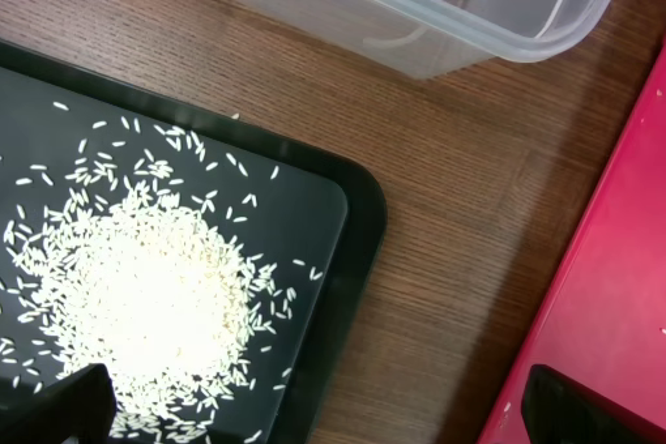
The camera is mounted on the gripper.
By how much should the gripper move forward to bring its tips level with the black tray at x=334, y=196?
approx. 5.1 inches
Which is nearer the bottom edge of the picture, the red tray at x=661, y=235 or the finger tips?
the finger tips
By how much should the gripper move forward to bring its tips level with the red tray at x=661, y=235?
approx. 5.5 inches
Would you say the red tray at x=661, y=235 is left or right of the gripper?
right
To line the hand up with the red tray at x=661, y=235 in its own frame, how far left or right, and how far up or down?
right: 7.5 inches and down: 1.2 inches
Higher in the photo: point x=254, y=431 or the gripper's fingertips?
the gripper's fingertips
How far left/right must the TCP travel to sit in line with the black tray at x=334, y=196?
right: 0.3 inches
